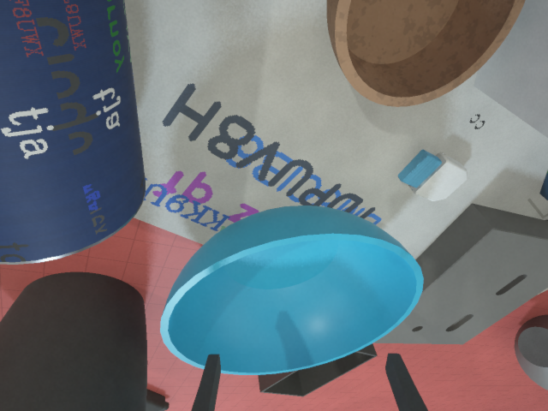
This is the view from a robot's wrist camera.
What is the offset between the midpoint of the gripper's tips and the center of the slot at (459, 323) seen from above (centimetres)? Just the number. 16
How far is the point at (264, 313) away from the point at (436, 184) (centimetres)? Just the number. 12
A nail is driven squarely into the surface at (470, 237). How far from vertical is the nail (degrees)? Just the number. 90
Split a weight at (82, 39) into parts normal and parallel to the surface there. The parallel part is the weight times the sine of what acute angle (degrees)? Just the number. 55
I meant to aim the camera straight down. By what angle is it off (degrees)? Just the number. 44
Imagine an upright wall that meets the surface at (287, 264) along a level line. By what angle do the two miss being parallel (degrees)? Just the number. 90
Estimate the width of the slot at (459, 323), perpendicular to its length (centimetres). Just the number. 1
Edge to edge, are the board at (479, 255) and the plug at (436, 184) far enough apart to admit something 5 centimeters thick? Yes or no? No
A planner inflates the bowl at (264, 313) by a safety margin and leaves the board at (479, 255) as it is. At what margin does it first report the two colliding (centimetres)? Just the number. 4
